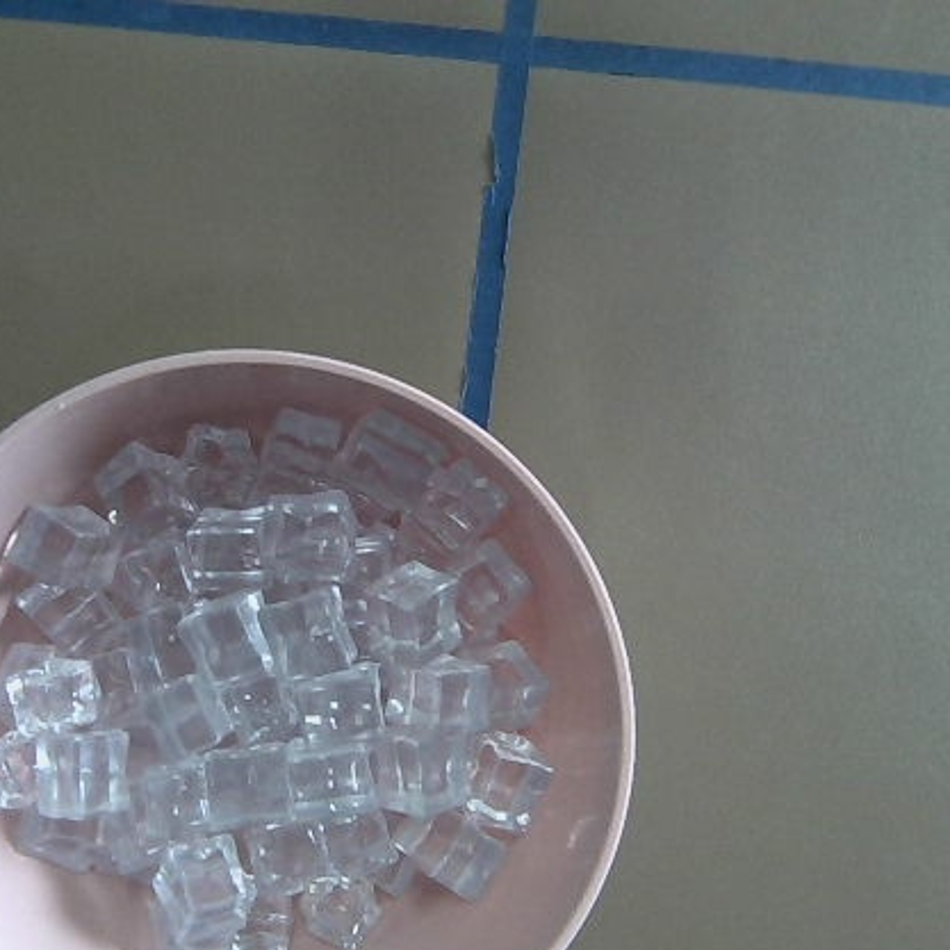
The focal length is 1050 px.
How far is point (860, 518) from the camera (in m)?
0.360
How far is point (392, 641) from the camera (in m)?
0.307
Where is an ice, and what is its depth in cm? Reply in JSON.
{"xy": [511, 768], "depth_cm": 31.6}
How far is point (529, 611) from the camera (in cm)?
31.8
